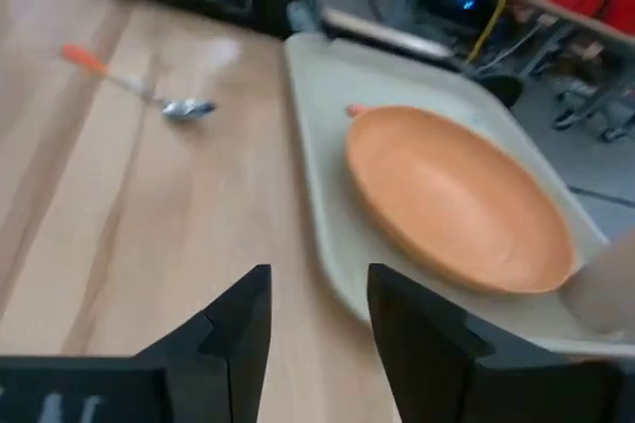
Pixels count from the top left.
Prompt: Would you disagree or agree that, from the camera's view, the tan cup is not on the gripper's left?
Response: agree

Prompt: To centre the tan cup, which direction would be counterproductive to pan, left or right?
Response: left

